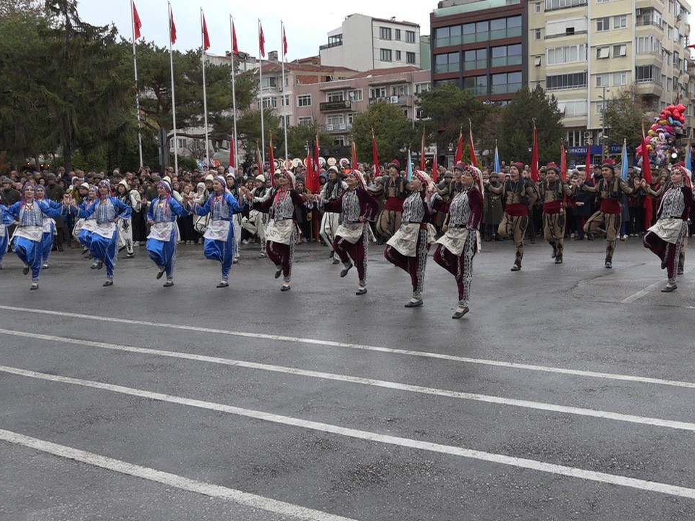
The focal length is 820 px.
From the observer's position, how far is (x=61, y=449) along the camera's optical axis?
18.5ft

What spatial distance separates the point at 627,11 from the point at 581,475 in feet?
214

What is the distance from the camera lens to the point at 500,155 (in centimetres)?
5641

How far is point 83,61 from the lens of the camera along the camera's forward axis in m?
31.7

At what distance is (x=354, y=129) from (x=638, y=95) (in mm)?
23238

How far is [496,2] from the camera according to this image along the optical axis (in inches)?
2753

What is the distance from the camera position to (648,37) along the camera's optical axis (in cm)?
6375

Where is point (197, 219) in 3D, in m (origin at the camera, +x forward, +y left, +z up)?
(20.13, 3.68, 1.00)

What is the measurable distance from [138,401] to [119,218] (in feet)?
30.1

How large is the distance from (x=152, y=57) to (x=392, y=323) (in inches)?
1679

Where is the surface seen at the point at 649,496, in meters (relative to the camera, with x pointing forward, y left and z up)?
(4.57, -1.69, -1.31)

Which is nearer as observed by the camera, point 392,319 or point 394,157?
point 392,319

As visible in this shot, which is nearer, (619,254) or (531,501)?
(531,501)

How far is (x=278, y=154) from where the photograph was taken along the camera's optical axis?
71.5 m

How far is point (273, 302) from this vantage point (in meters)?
12.1

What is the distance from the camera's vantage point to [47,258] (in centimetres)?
1768

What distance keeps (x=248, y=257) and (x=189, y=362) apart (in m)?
10.9

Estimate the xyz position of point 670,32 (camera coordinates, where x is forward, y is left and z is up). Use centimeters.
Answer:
(6961, -2746, 1934)

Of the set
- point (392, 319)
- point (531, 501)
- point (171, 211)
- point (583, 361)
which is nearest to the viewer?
point (531, 501)

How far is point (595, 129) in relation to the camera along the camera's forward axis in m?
64.1

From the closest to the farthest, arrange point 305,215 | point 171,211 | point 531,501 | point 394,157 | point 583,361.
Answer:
point 531,501
point 583,361
point 171,211
point 305,215
point 394,157

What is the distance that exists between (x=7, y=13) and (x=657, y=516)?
46381mm

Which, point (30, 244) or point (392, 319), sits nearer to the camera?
point (392, 319)
